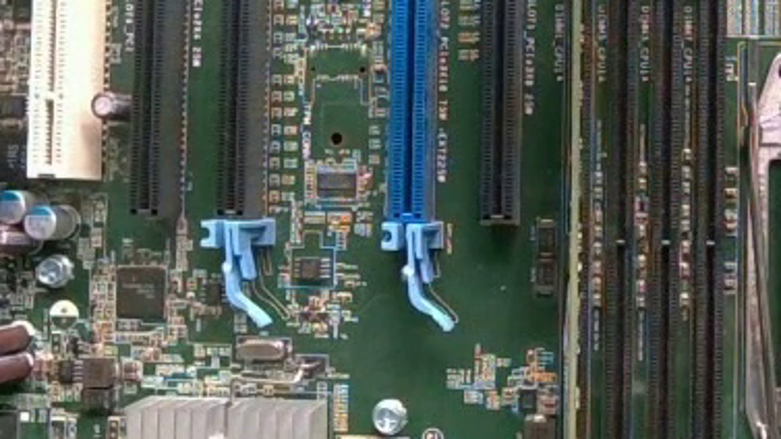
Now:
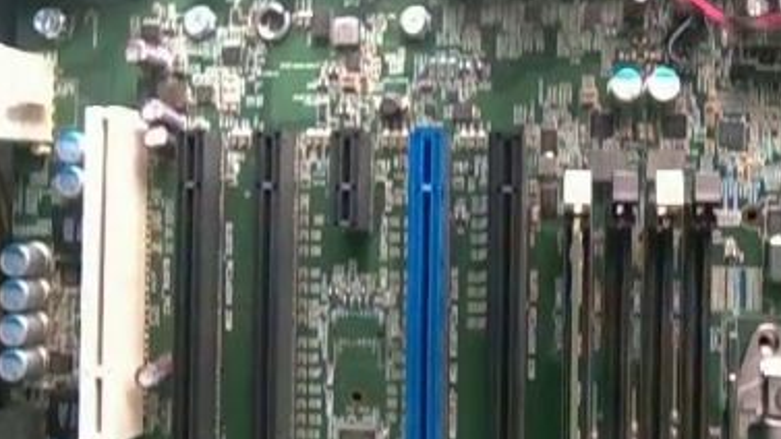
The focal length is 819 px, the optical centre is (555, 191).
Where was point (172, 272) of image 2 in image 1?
[135, 3]
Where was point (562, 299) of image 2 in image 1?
[563, 26]
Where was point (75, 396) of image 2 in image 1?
[25, 133]
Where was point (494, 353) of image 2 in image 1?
[487, 80]
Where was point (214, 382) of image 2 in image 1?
[179, 120]
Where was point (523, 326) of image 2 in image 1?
[519, 52]
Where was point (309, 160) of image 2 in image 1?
out of view
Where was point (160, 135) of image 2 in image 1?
out of view
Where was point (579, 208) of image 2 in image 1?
out of view
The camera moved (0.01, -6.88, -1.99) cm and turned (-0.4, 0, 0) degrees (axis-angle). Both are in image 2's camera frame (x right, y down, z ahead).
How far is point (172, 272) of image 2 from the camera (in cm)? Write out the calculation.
Match in image 1: (135, 3)
Lens distortion: small
With the camera's turn undone = (135, 3) rotated by (0.4, 0, 0) degrees = (134, -3)
Disparity in y = -3 - 272 = -275 px
Pixels from centre = -3 - 191 = -194 px
Depth = (focal length * move down - pixels from centre * move ahead) / disparity = (819 * (-6.88) - (-194) * (-1.99)) / (-275) = (-5634.72 - 386.06) / (-275) = -6020.78 / (-275) = 21.9 cm
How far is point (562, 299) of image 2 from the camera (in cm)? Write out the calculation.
Match in image 1: (563, 26)
Lens distortion: small
With the camera's turn undone = (563, 26) rotated by (0.4, 0, 0) degrees = (563, 20)
Disparity in y = 20 - 299 = -279 px
Pixels from centre = 20 - 191 = -171 px
Depth = (focal length * move down - pixels from centre * move ahead) / disparity = (819 * (-6.88) - (-171) * (-1.99)) / (-279) = (-5634.72 - 340.29) / (-279) = -5975.01 / (-279) = 21.4 cm
